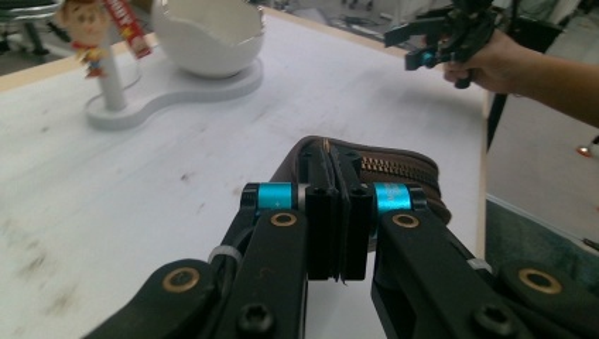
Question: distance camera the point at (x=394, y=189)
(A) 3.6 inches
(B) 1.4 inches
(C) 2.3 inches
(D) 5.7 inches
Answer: A

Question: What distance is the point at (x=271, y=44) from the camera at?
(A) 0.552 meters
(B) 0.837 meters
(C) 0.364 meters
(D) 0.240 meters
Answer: A

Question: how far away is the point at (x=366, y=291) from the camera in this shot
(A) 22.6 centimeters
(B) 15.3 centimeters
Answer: A

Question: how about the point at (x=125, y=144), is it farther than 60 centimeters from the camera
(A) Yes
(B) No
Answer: B

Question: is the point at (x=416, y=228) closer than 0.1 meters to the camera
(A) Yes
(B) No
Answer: A

